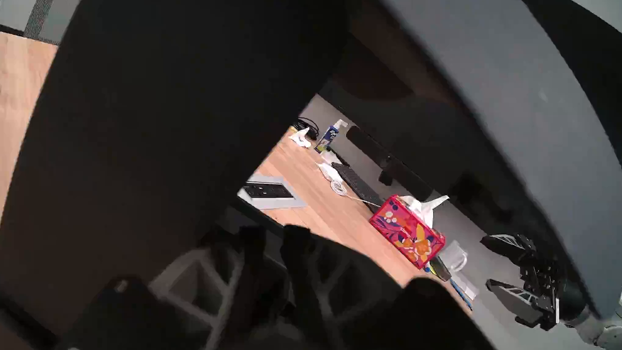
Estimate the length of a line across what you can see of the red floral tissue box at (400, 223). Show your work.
Physical size: about 22.8 cm
Edge pixels: (382, 206), (434, 255)
Size in pixels = sqrt((434 - 382)^2 + (255 - 206)^2) = 71 px
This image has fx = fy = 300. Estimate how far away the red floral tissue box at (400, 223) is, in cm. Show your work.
Distance = focal length * physical size / size in pixels = 300 * 22.8 / 71 = 96.3 cm
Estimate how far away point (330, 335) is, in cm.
6.4
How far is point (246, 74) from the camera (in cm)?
8.0
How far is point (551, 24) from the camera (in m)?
0.941
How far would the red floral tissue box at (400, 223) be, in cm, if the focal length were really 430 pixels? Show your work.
Distance = focal length * physical size / size in pixels = 430 * 22.8 / 71 = 138.1 cm
